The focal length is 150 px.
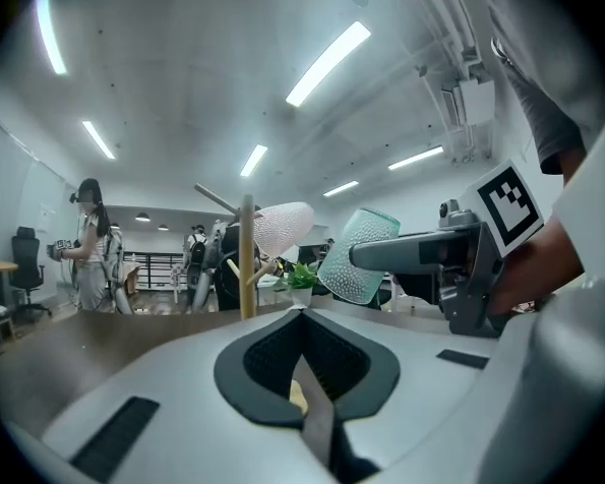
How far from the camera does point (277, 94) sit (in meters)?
1.953

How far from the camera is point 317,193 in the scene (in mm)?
5778

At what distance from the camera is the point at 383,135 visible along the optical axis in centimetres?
273.3

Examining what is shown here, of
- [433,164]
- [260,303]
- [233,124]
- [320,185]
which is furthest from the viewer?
[320,185]

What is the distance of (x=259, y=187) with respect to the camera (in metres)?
4.841

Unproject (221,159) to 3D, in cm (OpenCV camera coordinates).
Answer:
(-218.4, -222.8, 351.6)

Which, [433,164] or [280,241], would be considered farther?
[433,164]

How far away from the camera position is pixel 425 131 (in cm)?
233.1

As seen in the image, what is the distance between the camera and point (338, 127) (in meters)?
2.620

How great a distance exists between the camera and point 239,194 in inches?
170.31

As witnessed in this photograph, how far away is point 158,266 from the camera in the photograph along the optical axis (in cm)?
332.2

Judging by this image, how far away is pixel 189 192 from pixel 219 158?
1.236m

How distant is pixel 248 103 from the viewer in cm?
208.7

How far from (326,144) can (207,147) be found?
9.558 feet

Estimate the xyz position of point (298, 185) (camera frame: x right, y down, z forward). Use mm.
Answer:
(-136, -1977, 5169)

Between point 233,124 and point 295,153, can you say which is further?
point 295,153

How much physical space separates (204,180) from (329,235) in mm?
5016

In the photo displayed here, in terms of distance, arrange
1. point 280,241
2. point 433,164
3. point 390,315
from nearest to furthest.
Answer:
point 280,241
point 390,315
point 433,164

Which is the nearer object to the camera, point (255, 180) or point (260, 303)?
point (260, 303)

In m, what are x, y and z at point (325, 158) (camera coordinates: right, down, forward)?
(0.625, -2.201, 3.703)

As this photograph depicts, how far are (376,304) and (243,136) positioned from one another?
3932 millimetres

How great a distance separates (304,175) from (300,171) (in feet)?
0.820

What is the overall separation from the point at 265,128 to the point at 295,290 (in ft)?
11.205
